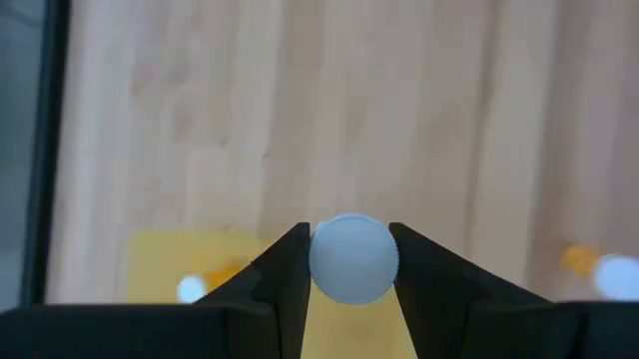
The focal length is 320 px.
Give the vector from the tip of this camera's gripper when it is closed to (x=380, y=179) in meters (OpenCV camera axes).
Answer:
(0.042, -0.021, 0.179)

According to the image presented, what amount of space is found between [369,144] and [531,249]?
155 mm

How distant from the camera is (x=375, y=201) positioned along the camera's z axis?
289mm

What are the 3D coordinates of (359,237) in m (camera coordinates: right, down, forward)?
(0.011, 0.016, 0.095)

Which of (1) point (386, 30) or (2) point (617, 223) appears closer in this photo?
(2) point (617, 223)

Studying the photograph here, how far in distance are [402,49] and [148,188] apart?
308 millimetres

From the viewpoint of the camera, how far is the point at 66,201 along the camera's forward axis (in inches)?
15.97

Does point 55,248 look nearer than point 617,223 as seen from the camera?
No

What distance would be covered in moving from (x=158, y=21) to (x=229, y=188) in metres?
0.216

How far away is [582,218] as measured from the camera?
0.794ft

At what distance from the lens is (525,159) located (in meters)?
0.254

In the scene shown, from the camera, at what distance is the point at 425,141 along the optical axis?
0.910ft

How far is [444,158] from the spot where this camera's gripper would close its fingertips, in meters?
0.192

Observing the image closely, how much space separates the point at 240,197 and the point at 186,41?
0.186 meters

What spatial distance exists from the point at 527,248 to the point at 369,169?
14.1 cm

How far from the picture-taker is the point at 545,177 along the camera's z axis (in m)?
0.250

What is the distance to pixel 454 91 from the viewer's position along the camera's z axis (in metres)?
0.271

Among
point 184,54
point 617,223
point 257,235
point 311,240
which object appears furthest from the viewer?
point 184,54

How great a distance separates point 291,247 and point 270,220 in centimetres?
24.0

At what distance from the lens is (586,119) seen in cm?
24.3

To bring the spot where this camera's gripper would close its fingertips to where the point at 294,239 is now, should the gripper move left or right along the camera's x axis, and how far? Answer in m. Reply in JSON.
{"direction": "left", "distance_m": 0.018}

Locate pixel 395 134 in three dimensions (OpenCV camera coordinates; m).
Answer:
(0.065, -0.043, 0.285)

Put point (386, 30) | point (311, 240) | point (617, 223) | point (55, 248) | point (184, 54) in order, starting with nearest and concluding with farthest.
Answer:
point (311, 240), point (617, 223), point (386, 30), point (184, 54), point (55, 248)

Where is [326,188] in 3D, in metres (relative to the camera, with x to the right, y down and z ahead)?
(0.004, 0.006, 0.303)

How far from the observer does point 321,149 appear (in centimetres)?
30.6

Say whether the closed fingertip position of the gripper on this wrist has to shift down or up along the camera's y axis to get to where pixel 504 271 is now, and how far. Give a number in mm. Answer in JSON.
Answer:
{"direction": "down", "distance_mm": 53}

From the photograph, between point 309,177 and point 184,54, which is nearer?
point 309,177
